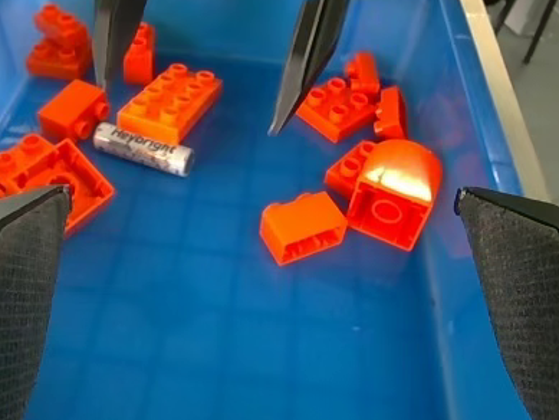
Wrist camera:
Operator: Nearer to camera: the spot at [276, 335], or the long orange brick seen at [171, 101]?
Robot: spot at [276, 335]
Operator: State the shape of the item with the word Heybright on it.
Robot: It is a cylinder.
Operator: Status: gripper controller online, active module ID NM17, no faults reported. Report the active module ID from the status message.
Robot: NM17
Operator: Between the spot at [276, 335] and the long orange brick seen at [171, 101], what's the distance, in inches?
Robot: 4.7
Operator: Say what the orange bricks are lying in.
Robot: The orange bricks are lying in a blue plastic bin.
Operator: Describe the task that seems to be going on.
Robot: A gripper seems to be reaching into a bin to pick up one of the objects inside.
